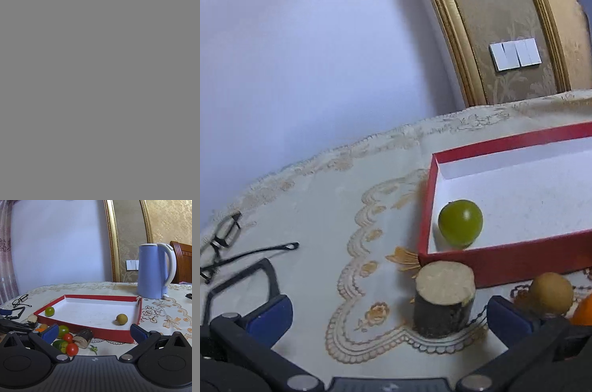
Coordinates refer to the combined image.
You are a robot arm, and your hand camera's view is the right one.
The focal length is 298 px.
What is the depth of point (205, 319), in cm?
24.9
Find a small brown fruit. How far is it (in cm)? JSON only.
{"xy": [552, 292], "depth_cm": 13.8}
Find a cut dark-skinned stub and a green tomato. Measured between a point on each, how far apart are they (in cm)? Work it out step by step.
Cut dark-skinned stub: pixel (445, 298), depth ≈ 15.2 cm
Green tomato: pixel (460, 223), depth ≈ 21.3 cm
Difference in the image plane ≈ 4.6 cm
Depth difference = 21.3 - 15.2 = 6.1 cm
Total distance = √(difference in the image plane² + depth difference²) = √(4.6² + 6.1²) = 7.6 cm
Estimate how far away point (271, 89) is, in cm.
83.4
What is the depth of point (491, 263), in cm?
17.0
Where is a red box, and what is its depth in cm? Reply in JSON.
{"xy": [550, 248], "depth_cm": 15.6}
